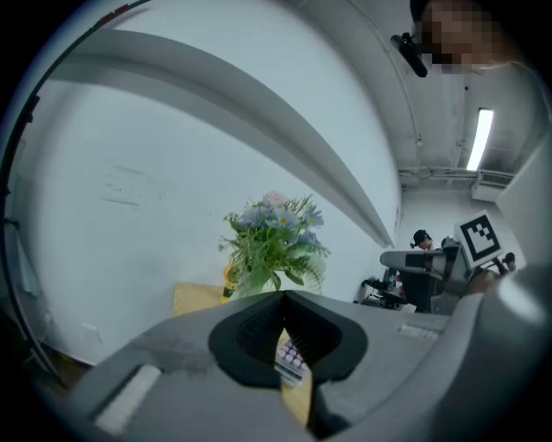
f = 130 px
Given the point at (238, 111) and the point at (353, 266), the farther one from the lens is the point at (353, 266).
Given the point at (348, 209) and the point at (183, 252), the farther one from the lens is the point at (348, 209).
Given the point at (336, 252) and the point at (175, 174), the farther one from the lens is the point at (336, 252).
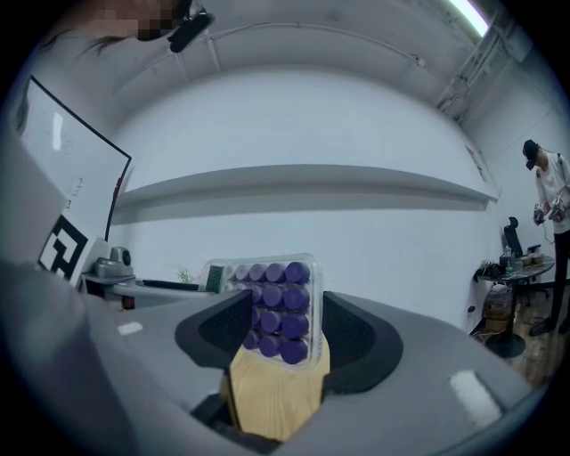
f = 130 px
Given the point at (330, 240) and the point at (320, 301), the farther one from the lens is the point at (330, 240).
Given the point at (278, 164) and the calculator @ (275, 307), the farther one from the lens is the point at (278, 164).
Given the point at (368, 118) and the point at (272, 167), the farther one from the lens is the point at (368, 118).
